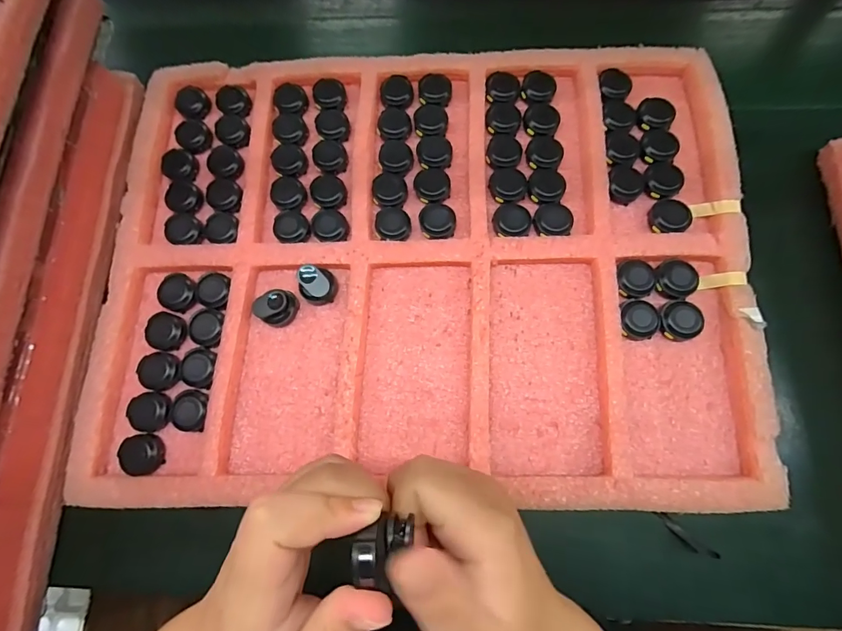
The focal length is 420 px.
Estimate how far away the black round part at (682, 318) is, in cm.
31.4
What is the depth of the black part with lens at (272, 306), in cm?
32.6
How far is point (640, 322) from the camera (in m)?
0.308
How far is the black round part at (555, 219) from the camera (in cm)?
33.5
